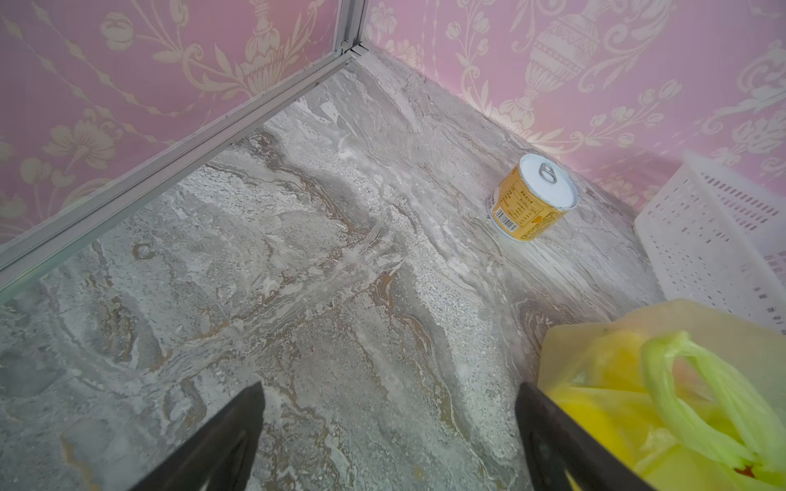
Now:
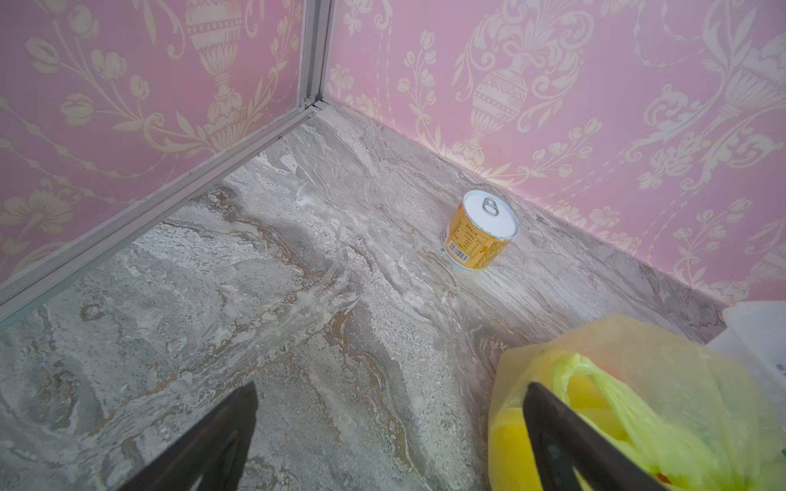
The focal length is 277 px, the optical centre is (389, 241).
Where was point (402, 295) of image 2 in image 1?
[447, 260]
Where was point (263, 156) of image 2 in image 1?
[303, 102]
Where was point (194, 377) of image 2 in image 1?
[245, 324]
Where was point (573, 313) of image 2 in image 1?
[621, 294]
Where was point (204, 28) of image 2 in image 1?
out of view
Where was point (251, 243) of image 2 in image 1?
[294, 194]
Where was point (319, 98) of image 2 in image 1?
[358, 43]
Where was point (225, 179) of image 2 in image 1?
[265, 124]
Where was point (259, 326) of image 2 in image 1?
[306, 280]
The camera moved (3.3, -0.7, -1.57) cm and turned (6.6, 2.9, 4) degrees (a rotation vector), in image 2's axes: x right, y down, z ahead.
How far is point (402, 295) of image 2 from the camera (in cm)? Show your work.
Same point in image 1: (447, 260)
Lens distortion: small
Without the rotation = (447, 260) rotated by (-6.6, -2.9, -4) degrees = (435, 288)
Parallax in x = 435 - 402 = 33 px
Pixels from centre = 435 - 389 = 46 px
Depth = (focal length * move right - pixels from centre * move ahead) / parallax = (277 * 3.3 - 46 * (-1.57)) / 33 = (914.1 - (-72.22)) / 33 = 986.32 / 33 = 29.9 cm
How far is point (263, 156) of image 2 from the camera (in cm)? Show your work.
Same point in image 1: (303, 102)
Lens distortion: small, but non-square pixels can throw off triangulation
Depth by eye ≈ 35.8 cm
